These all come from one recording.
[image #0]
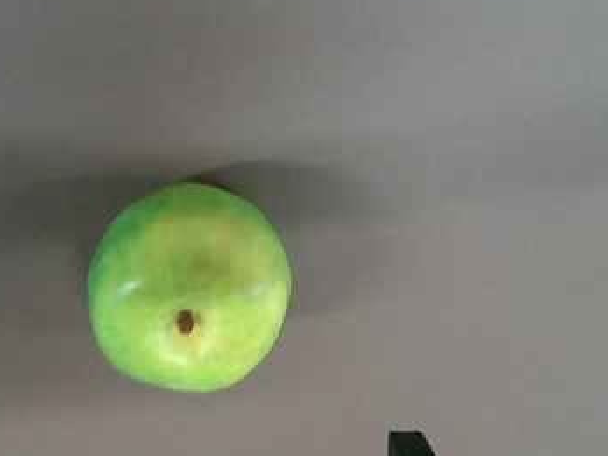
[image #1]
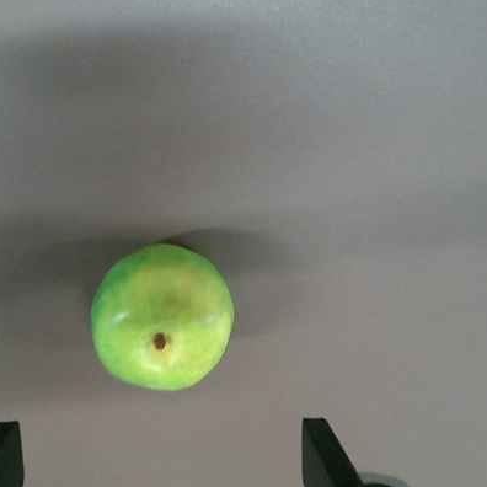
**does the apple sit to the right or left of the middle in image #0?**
left

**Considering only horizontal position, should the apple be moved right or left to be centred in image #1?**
right

